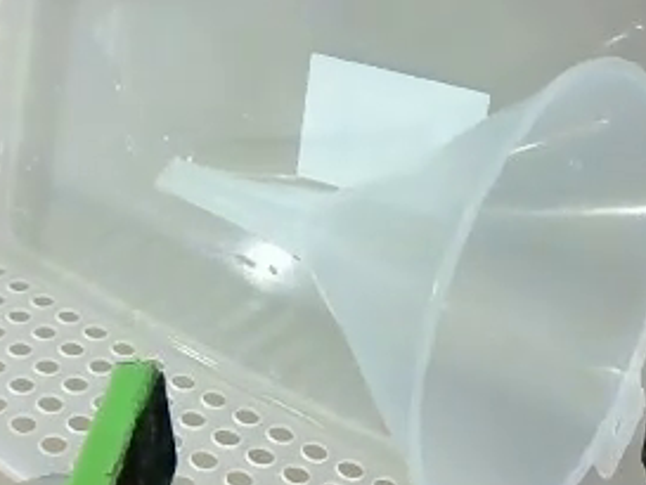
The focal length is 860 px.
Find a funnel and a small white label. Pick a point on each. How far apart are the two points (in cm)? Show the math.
Funnel: pixel (488, 277), depth ≈ 22.6 cm
Small white label: pixel (372, 119), depth ≈ 22.8 cm
Gap in the image plane ≈ 5.2 cm
Depth gap = 22.8 − 22.6 = 0.2 cm
Total distance = √(gap in the image plane² + depth gap²) = √(5.2² + 0.2²) = 5.2 cm
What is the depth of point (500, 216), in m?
0.22
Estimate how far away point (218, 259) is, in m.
0.26
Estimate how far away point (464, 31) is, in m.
0.21
